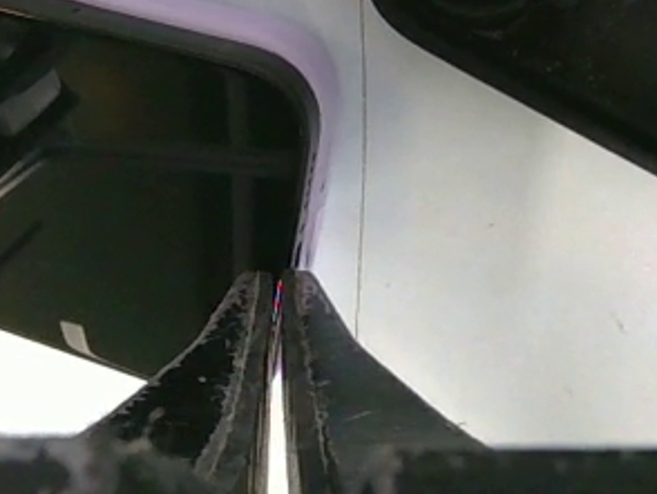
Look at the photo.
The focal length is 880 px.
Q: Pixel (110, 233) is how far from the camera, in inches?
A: 6.5in.
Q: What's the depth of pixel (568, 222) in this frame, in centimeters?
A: 15.4cm.
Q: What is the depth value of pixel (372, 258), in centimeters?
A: 16.8cm.
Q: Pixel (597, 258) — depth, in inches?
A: 6.1in.
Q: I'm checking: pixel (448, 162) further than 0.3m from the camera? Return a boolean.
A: False
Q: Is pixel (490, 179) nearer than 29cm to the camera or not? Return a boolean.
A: True
